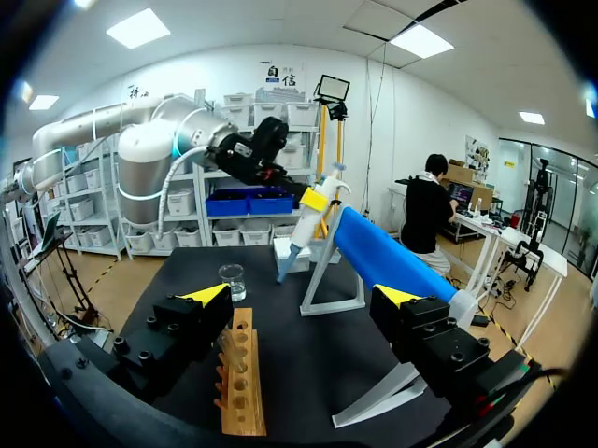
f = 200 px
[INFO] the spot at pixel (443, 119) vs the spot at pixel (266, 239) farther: the spot at pixel (443, 119)
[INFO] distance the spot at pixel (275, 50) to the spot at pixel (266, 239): 2.35 meters
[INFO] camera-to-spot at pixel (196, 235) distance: 1.88 meters
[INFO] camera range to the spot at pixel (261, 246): 0.77 meters
